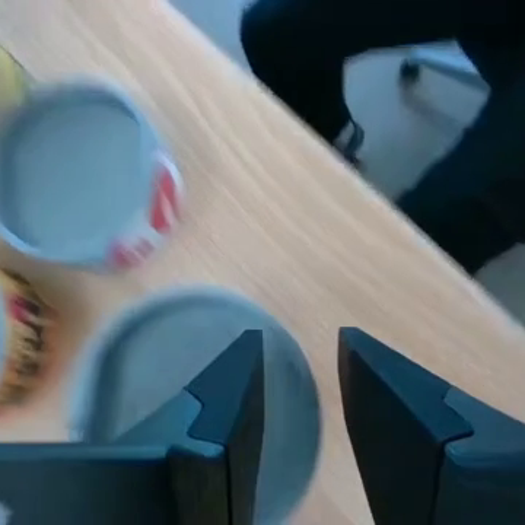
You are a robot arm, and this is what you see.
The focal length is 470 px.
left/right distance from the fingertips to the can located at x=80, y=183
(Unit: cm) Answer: left by 7.2 centimetres
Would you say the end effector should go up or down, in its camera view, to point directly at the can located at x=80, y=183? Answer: up
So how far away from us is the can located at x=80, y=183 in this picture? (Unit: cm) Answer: 16.6 centimetres
